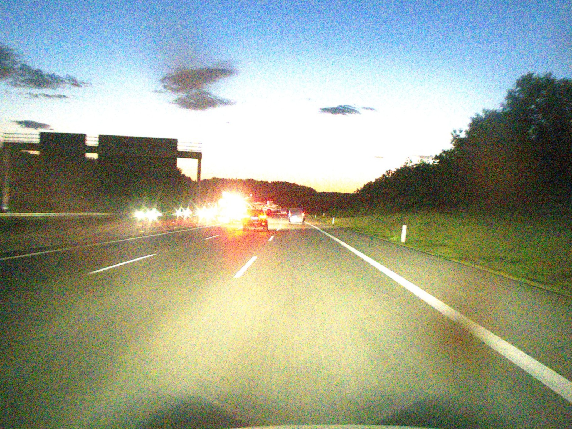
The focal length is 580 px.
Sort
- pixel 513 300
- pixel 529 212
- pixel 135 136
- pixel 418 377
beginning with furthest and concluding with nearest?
pixel 135 136 → pixel 529 212 → pixel 513 300 → pixel 418 377

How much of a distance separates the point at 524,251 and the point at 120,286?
16.6 metres

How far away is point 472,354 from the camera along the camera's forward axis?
6.26m

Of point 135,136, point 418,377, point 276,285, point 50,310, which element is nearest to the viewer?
point 418,377

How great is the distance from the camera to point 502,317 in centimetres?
861

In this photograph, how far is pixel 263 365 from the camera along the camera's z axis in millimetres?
5795

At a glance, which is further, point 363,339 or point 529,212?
point 529,212

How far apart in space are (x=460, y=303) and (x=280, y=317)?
3482mm

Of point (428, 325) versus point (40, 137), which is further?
point (40, 137)

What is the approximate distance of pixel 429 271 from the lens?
15.4 meters

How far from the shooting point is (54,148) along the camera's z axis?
2577 inches

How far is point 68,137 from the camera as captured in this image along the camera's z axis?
219 feet

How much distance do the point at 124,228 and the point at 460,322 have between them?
92.4 ft

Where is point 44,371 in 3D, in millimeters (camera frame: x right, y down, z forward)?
(-2280, 1413, 5565)

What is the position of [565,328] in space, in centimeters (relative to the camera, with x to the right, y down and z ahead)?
(385, 149, 780)

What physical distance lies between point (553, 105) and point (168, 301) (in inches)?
2552

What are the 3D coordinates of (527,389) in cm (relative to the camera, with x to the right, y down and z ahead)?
(214, 148, 503)

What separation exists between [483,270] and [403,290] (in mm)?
5473

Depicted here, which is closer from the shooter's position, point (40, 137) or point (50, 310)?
point (50, 310)

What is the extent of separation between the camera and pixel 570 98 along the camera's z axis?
68.1 meters

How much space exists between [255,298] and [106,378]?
16.6 feet

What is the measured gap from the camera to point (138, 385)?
16.7ft

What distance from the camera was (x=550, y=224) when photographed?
2320 centimetres
